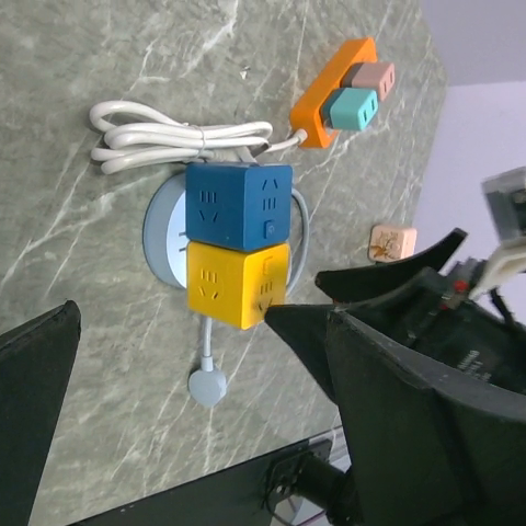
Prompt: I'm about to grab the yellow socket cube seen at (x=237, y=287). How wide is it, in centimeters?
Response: 5.7 centimeters.

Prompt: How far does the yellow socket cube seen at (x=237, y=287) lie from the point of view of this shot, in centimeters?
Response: 31.5 centimeters.

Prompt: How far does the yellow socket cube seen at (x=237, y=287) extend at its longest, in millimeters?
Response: 81 millimeters.

